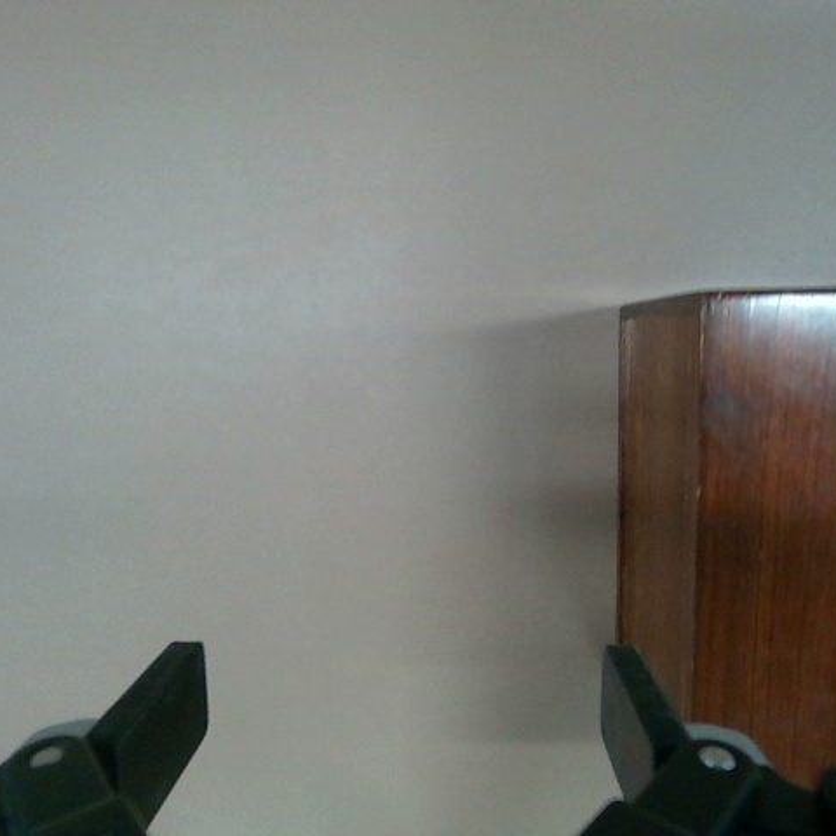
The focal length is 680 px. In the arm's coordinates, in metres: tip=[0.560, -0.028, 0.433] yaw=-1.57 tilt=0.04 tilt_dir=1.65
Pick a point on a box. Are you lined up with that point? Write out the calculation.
Box: at (824, 539)
Going straight down, the gripper lands at: (456, 450)
Gap right in the picture ≈ 0.218 m
Gap up in the picture ≈ -0.028 m
Picture right, in the arm's axes = (cos(yaw), sin(yaw)) = (cos(-1.57), sin(-1.57)) = (0.001, -1.000)
Picture up, in the arm's axes = (-sin(yaw), cos(yaw)) = (1.000, 0.001)
Move = gap right × picture right + gap up × picture up = 0.218 × (0.001, -1.000) + (-0.028) × (1.000, 0.001) = (-0.028, -0.218) m
New position = tip + move = (0.560, -0.028) + (-0.028, -0.218) = (0.532, -0.246) m
Distance to move = √((-0.028)² + (-0.218)²) = 0.220 m
Lined up (within 0.02 m)? 0.220 ≥ 0.02, so no
